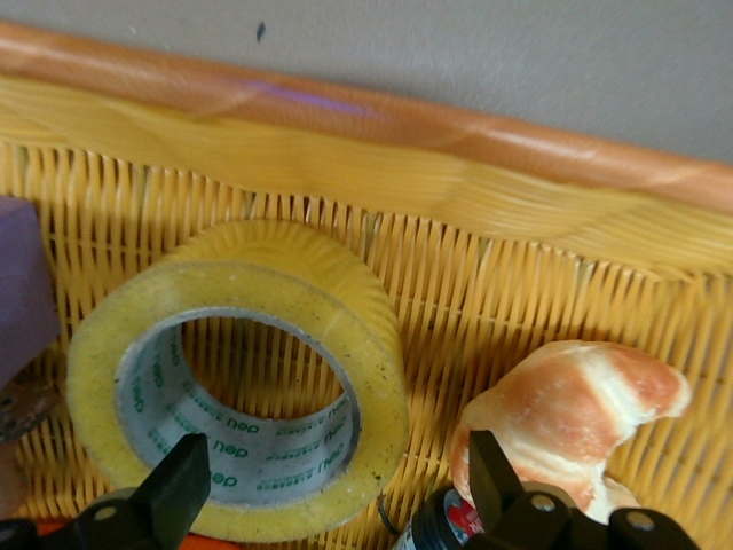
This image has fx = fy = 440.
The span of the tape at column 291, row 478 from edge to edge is 12.2 cm.
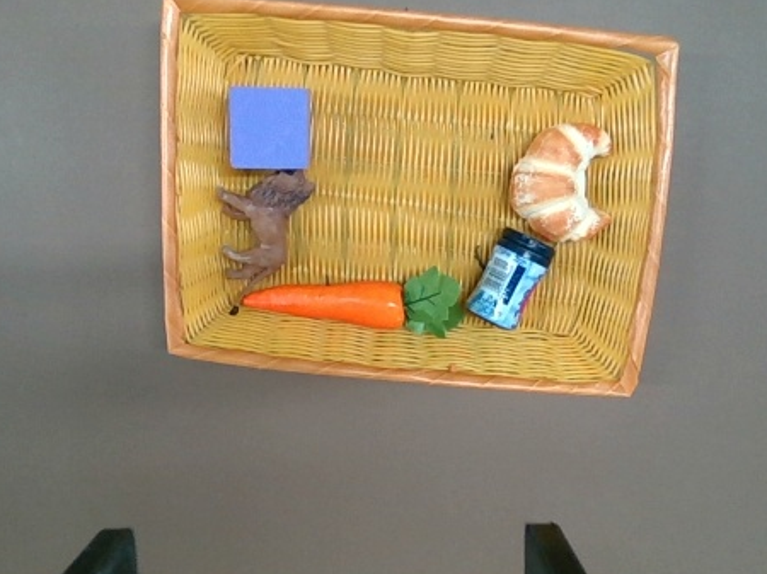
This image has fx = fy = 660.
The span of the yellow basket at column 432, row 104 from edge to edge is 38.9 cm.
